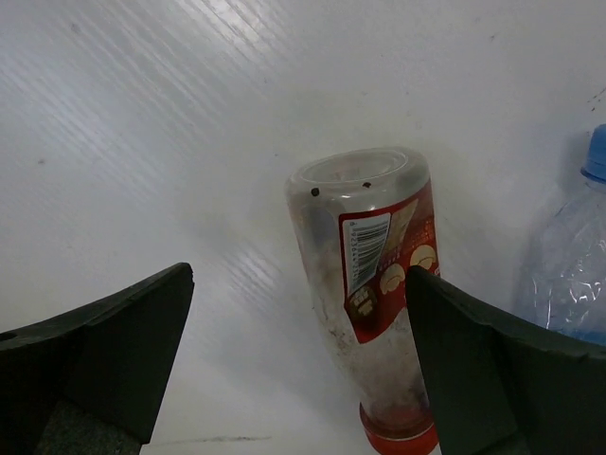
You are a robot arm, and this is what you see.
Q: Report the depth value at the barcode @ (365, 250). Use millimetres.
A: Maybe 130 millimetres.
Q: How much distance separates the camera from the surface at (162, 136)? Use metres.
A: Estimated at 0.168 metres.
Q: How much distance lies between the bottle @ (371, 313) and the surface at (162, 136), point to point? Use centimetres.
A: They're about 12.0 centimetres apart.
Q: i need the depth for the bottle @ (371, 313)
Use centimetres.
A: I'd say 14.3 centimetres.
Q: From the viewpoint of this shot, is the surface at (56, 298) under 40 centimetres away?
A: Yes.
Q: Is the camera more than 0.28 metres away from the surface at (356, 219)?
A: No.
